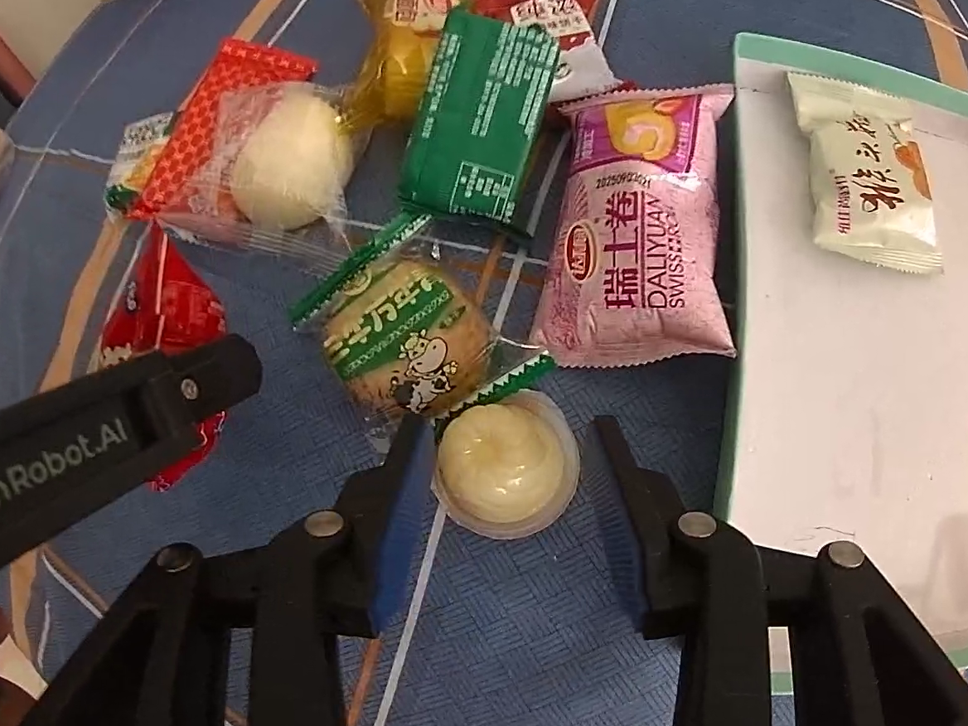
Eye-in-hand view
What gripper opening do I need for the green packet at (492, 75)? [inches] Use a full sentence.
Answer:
Width-wise, the green packet at (492, 75) comes in at 1.6 inches.
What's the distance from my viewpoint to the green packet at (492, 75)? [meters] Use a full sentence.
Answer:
The green packet at (492, 75) sits 0.161 meters from the camera.
